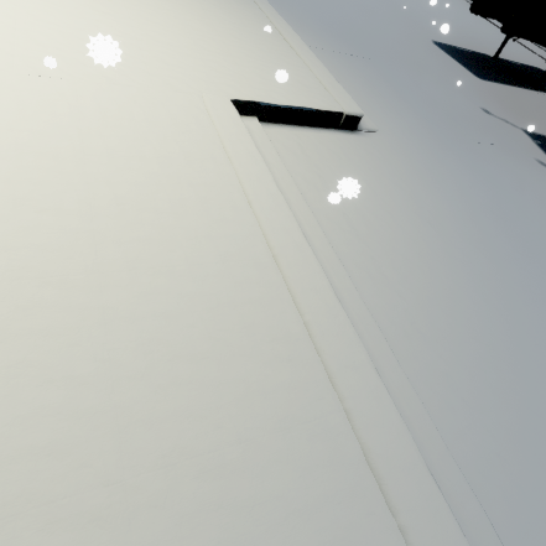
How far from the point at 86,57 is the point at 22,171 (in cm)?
206

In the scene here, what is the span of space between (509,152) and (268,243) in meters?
6.09

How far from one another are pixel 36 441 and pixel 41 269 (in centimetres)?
103

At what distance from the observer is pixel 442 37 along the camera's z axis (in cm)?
1185

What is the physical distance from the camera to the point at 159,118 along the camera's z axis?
12.9ft

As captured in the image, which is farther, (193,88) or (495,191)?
(495,191)

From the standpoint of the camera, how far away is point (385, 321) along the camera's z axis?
338 cm

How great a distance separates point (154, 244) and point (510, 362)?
10.5 ft

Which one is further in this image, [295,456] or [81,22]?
[81,22]

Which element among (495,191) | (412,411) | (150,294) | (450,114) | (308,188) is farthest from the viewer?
(450,114)

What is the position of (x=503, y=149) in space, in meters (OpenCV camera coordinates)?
(4.24, -2.28, 6.98)

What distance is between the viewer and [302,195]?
4245 mm

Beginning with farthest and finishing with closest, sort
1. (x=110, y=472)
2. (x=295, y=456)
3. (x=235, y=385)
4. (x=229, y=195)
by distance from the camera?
(x=229, y=195), (x=235, y=385), (x=295, y=456), (x=110, y=472)

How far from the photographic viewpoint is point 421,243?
426 centimetres

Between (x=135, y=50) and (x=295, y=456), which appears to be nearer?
(x=295, y=456)

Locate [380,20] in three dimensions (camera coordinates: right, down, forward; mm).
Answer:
(3075, -7187, 10871)

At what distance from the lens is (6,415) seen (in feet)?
6.40

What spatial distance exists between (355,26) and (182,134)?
8.05 m

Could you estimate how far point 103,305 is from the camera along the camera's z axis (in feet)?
8.04

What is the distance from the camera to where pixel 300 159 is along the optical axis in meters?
4.72

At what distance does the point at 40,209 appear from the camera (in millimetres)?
2795

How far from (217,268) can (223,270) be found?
0.05 meters

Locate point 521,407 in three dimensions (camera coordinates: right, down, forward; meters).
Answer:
(2.03, 1.10, 3.16)
